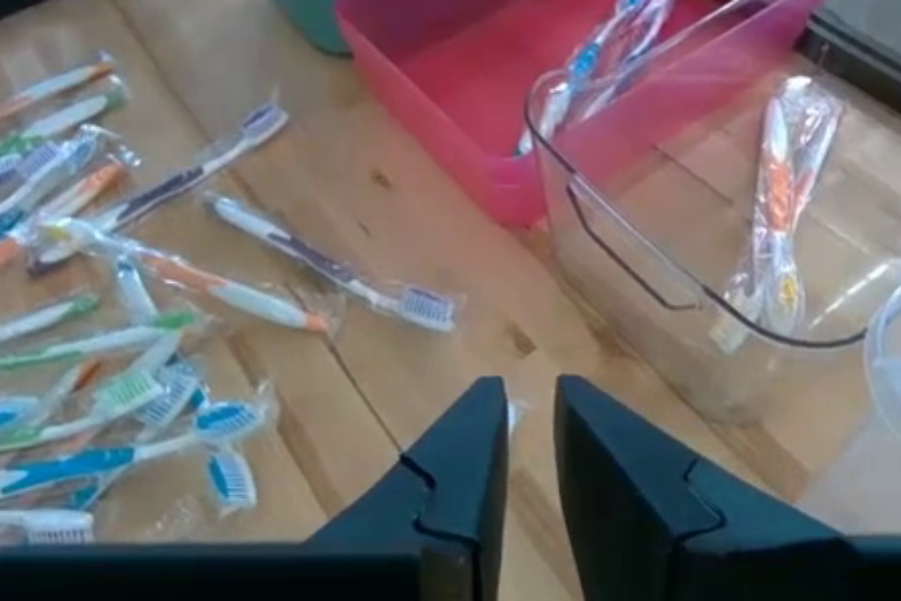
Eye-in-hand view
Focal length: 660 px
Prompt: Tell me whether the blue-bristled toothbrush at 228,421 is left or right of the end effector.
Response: left

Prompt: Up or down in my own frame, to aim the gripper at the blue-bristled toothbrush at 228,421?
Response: down

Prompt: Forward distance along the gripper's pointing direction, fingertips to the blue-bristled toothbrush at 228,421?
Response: 166 mm

